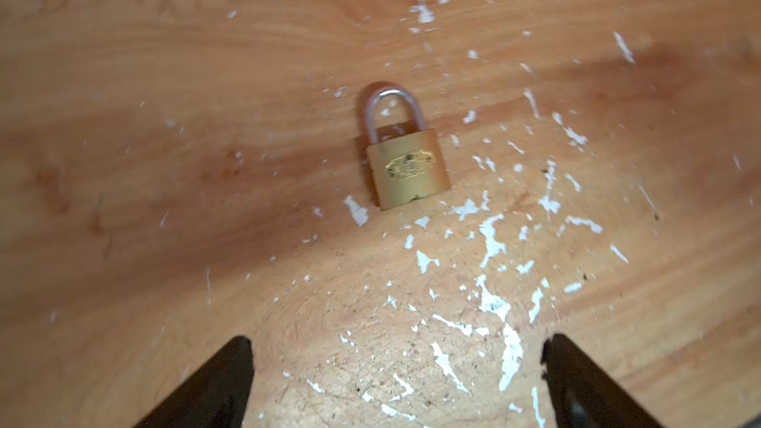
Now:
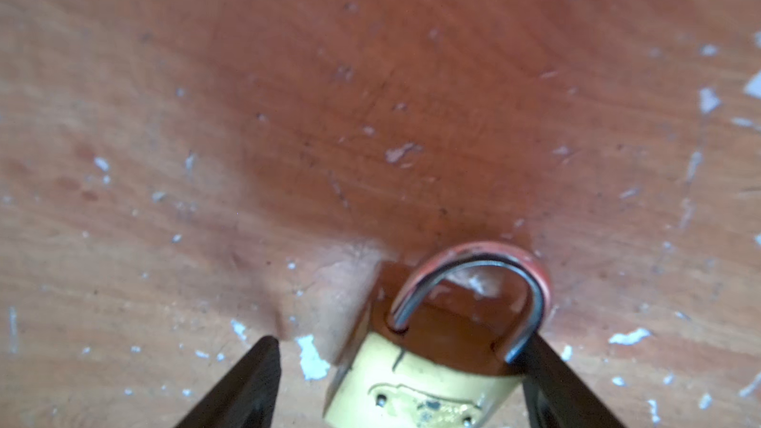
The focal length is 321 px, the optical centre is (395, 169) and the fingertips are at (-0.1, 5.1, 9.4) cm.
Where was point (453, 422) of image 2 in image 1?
[424, 161]
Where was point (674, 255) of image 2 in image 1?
[451, 77]
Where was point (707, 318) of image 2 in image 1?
[487, 92]
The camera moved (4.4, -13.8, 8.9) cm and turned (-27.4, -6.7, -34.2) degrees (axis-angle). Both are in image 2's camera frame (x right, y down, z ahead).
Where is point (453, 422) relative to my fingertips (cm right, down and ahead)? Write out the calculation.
Match in image 1: (424, 161)
Lens distortion: small
Without the rotation = (424, 161) rotated by (27.4, 6.7, 34.2) degrees = (515, 35)
Shift in y = 35 − 422 = -387 px
Pixels from centre = 35 − 169 = -134 px
Depth = (focal length × move down − pixels from centre × move ahead) / shift = (321 × (-13.8) − (-134) × 8.9) / (-387) = (-4429.8 − (-1192.6)) / (-387) = -3237.2 / (-387) = 8.4 cm
Right of the camera ≈ 1.5 cm
Down from the camera ≈ 6.2 cm
Offset = (right, down, depth) − fingertips = (1.5, 6.2, 8.4) − (-0.1, 5.1, 9.4) = (1.6, 1.1, -1.0) cm
Is that point where the fingertips would close? yes
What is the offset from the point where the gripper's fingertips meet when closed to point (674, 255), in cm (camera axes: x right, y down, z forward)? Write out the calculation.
Match in image 1: (451, 77)
Lens distortion: small
Without the rotation = (451, 77) rotated by (27.4, 6.7, 34.2) degrees = (621, -46)
Shift in y = -46 − 255 = -301 px
Pixels from centre = -46 − 169 = -215 px
Depth = (focal length × move down − pixels from centre × move ahead) / shift = (321 × (-13.8) − (-215) × 8.9) / (-301) = (-4429.8 − (-1913.5)) / (-301) = -2516.3 / (-301) = 8.4 cm
Right of the camera = (x − centre x) × depth / focal length = (674 − 395) × 8.4 / 321 = 7.3 cm
Down from the camera = (y − centre y) × depth / focal length = (255 − 169) × 8.4 / 321 = 2.3 cm
Offset = (right, down, depth) − fingertips = (7.3, 2.3, 8.4) − (-0.1, 5.1, 9.4) = (7.4, -2.8, -1.0) cm
Is that point where the fingertips would close? no
